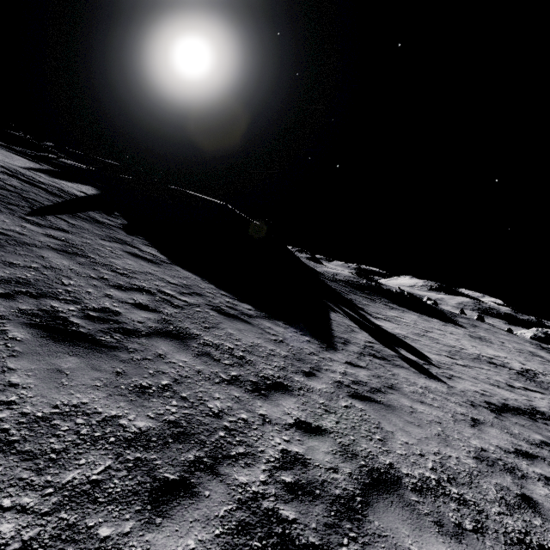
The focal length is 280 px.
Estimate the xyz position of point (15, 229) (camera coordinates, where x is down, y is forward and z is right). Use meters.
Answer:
(-1.15, 7.03, -6.65)

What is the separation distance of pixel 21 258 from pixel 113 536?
5.94 meters

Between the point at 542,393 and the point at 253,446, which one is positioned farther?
the point at 542,393

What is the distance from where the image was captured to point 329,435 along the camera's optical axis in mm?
4328

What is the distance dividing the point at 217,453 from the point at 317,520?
125 centimetres

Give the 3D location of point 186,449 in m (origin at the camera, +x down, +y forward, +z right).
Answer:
(1.94, 3.07, -0.99)

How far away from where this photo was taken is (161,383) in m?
3.92

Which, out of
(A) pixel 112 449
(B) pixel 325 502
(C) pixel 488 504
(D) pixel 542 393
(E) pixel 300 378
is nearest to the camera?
(A) pixel 112 449

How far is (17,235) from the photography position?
6746 mm

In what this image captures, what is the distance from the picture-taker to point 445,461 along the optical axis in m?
4.84

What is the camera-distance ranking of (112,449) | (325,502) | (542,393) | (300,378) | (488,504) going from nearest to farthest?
(112,449)
(325,502)
(488,504)
(300,378)
(542,393)

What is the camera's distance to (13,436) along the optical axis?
2449mm

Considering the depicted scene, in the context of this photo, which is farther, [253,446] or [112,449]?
[253,446]

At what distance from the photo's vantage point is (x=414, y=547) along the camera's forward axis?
2.95 metres

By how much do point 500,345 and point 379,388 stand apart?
107ft

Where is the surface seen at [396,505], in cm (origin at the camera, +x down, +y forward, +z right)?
(287, 342, 151)

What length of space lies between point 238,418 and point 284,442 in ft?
2.31

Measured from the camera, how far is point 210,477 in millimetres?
2867

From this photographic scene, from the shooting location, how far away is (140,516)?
228cm

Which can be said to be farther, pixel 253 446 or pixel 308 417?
pixel 308 417

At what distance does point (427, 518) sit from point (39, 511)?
4082 millimetres

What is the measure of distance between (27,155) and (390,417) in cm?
3468

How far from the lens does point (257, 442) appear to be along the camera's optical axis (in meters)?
3.61
